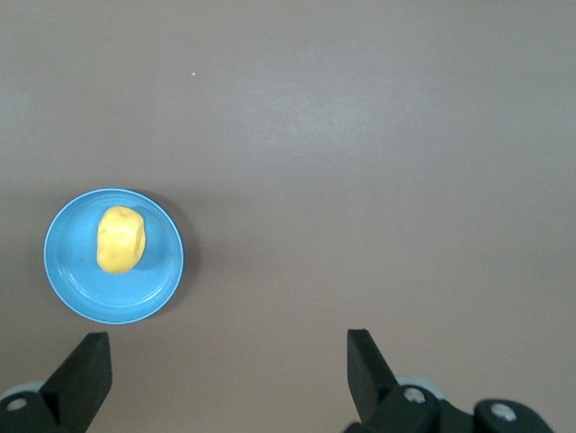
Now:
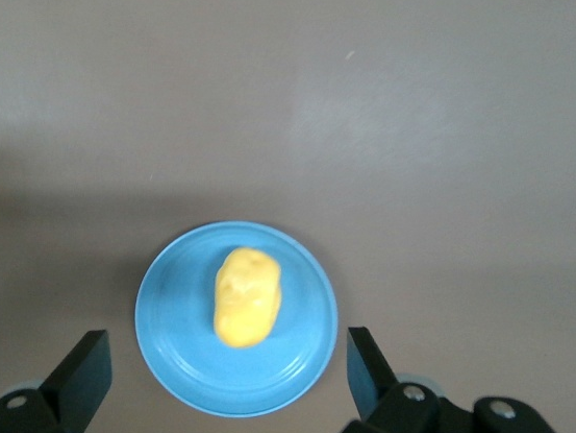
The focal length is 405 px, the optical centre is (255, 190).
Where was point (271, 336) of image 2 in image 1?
[140, 267]
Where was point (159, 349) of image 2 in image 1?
[62, 279]
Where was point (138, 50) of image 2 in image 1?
[43, 67]
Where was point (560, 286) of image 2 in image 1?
[338, 232]
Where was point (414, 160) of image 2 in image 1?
[238, 147]
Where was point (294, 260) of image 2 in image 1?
[156, 215]
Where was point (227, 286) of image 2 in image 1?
[103, 230]
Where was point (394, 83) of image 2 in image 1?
[223, 94]
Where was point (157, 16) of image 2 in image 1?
[57, 43]
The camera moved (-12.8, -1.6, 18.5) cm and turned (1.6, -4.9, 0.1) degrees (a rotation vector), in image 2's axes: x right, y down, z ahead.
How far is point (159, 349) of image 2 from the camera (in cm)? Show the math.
Match in image 1: (62, 279)
Lens distortion: small
Corrected for the turn = (62, 279) rotated by (-1.6, 4.9, -0.1) degrees = (102, 288)
Shift in y = 288 - 349 = -61 px
Pixels from centre = 288 - 190 = 98 px
Depth = (focal length * move down - pixels from centre * move ahead) / shift = (405 * (-1.6) - 98 * 18.5) / (-61) = (-648 - 1813) / (-61) = -2461 / (-61) = 40.3 cm
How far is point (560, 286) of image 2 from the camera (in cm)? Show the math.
Match in image 1: (338, 232)
Lens distortion: small
Corrected for the turn = (338, 232) rotated by (-1.6, 4.9, -0.1) degrees = (375, 244)
Shift in x = 375 - 560 = -185 px
Pixels from centre = 375 - 255 = 120 px
Depth = (focal length * move right - pixels from centre * move ahead) / shift = (405 * (-12.8) - 120 * 18.5) / (-185) = (-5184 - 2220) / (-185) = -7404 / (-185) = 40.0 cm
